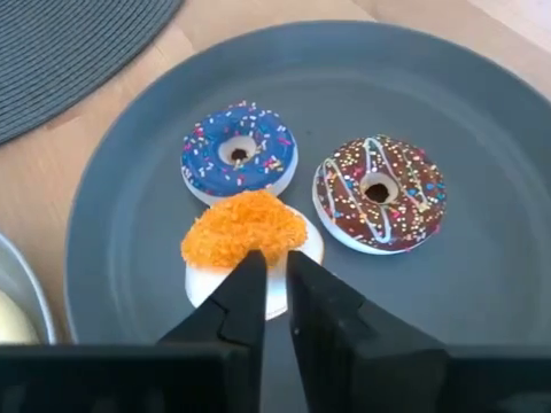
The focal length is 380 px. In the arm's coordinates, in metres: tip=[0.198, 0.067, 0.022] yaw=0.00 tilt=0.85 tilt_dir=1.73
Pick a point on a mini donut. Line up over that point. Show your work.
Mini donut: pixel (378, 181)
Spot straight below the gripper: (291, 299)
Gap right in the picture ≈ 0.036 m
Gap up in the picture ≈ 0.039 m
Picture right, in the arm's axes = (cos(yaw), sin(yaw)) = (cos(0.00), sin(0.00)) = (1.000, 0.000)
Picture up, in the arm's axes = (-sin(yaw), cos(yaw)) = (0.000, 1.000)
Move = gap right · picture right + gap up · picture up = 0.036 · (1.000, 0.000) + 0.039 · (0.000, 1.000) = (0.036, 0.039) m
New position = tip + move = (0.198, 0.067) + (0.036, 0.039) = (0.234, 0.106) m
Length of the move = √(0.036² + 0.039²) = 0.053 m
Lined up already (within 0.02 m)? 0.053 ≥ 0.02, so no
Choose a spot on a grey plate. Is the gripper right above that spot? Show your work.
Grey plate: pixel (505, 281)
Spot straight below the gripper: (291, 299)
Gap right in the picture ≈ 0.076 m
Gap up in the picture ≈ 0.003 m
Picture right, in the arm's axes = (cos(yaw), sin(yaw)) = (cos(0.00), sin(0.00)) = (1.000, 0.000)
Picture up, in the arm's axes = (-sin(yaw), cos(yaw)) = (0.000, 1.000)
Move = gap right · picture right + gap up · picture up = 0.076 · (1.000, 0.000) + 0.003 · (0.000, 1.000) = (0.076, 0.003) m
New position = tip + move = (0.198, 0.067) + (0.076, 0.003) = (0.274, 0.070) m
Length of the move = √(0.076² + 0.003²) = 0.076 m
Lined up (within 0.02 m)? 0.076 ≥ 0.02, so no
